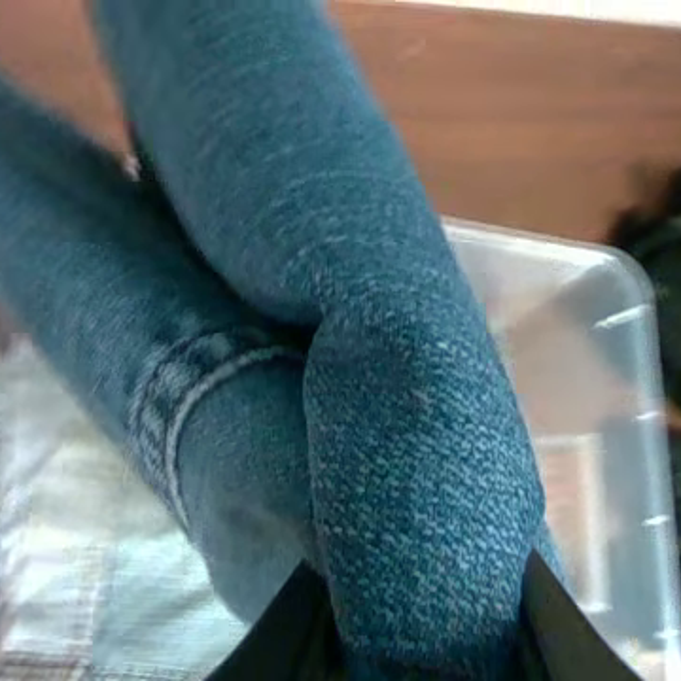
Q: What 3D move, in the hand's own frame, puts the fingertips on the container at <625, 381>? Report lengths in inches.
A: 4 to the right, 3 down and 8 forward
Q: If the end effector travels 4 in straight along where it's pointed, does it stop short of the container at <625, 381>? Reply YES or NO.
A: YES
